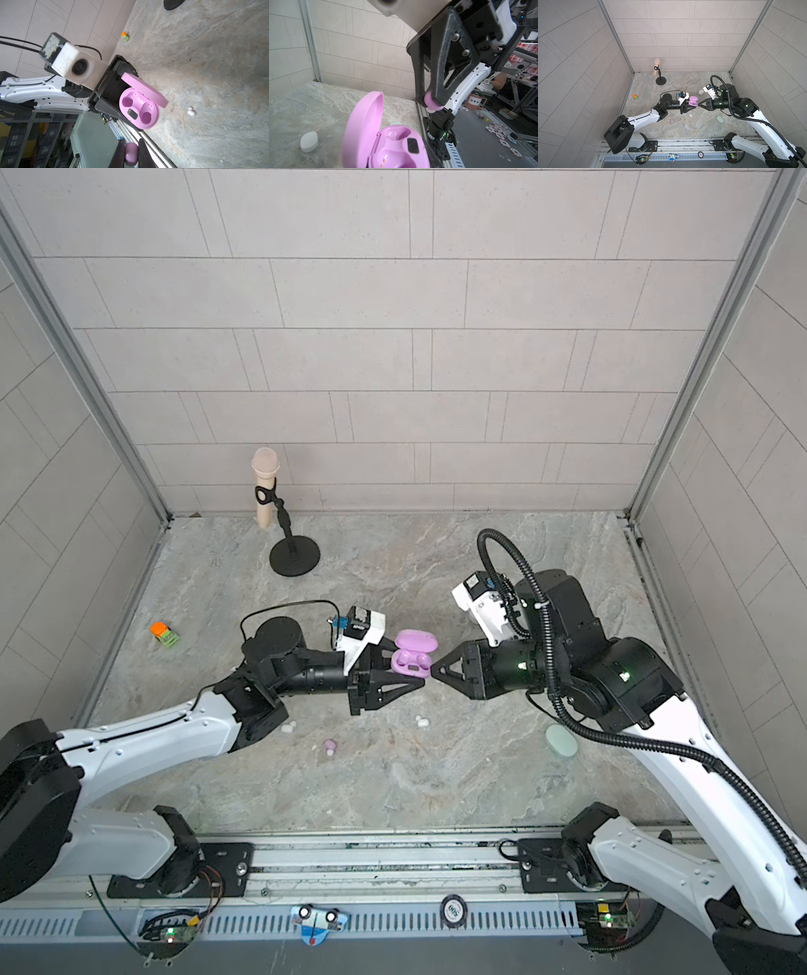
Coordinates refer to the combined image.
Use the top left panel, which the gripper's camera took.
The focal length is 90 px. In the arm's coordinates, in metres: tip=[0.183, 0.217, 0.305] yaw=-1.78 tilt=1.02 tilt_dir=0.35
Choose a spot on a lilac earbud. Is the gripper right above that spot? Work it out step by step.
Lilac earbud: at (131, 154)
Spot straight below the gripper: (187, 131)
Offset right in the picture ≈ 0.008 m, ignoring height (the point only appears left of the landing spot because of the viewpoint)
Offset up in the picture ≈ -0.005 m
Picture right, in the arm's axes = (cos(yaw), sin(yaw)) = (cos(-1.78), sin(-1.78)) = (-0.208, -0.978)
Picture up, in the arm's axes = (-sin(yaw), cos(yaw)) = (0.978, -0.208)
Move = offset right × picture right + offset up × picture up = 0.008 × (-0.208, -0.978) + (-0.005) × (0.978, -0.208) = (-0.007, -0.007) m
New position = tip + move = (0.183, 0.217) + (-0.007, -0.007) = (0.176, 0.210) m
Length of the move = √((-0.007)² + (-0.007)²) = 0.010 m
Lined up (within 0.02 m)? 0.010 < 0.02, so yes
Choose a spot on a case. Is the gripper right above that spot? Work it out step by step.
Case: at (138, 107)
Spot straight below the gripper: (187, 131)
Offset right in the picture ≈ -0.002 m
Offset up in the picture ≈ 0.037 m
Picture right, in the arm's axes = (cos(yaw), sin(yaw)) = (cos(-1.78), sin(-1.78)) = (-0.208, -0.978)
Picture up, in the arm's axes = (-sin(yaw), cos(yaw)) = (0.978, -0.208)
Move = offset right × picture right + offset up × picture up = -0.002 × (-0.208, -0.978) + 0.037 × (0.978, -0.208) = (0.037, -0.006) m
New position = tip + move = (0.183, 0.217) + (0.037, -0.006) = (0.220, 0.211) m
Length of the move = √(0.037² + (-0.006)²) = 0.037 m
Lined up (within 0.02 m)? 0.037 ≥ 0.02, so no
